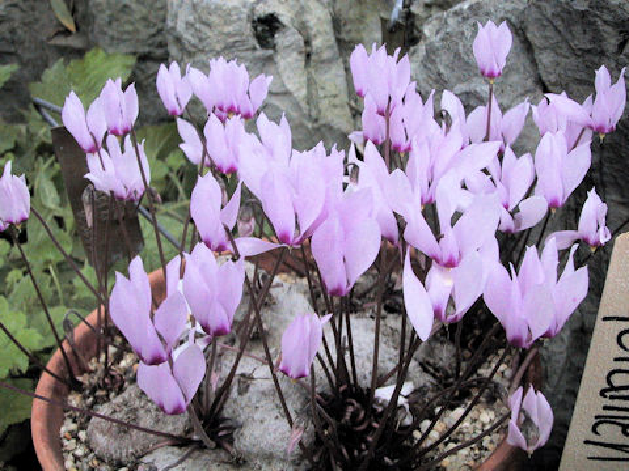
- bigger of the cyclamen flower at pixel [451, 259] and the slender stem at pixel [266, 344]: the slender stem
- the pink cyclamen flower at pixel [288, 179] width estimate: 4.8 cm
- the pink cyclamen flower at pixel [288, 179] distance from viewpoint: 45.3 cm
- the rock at pixel [125, 436] or the slender stem at pixel [266, 344] nearer camera: the slender stem
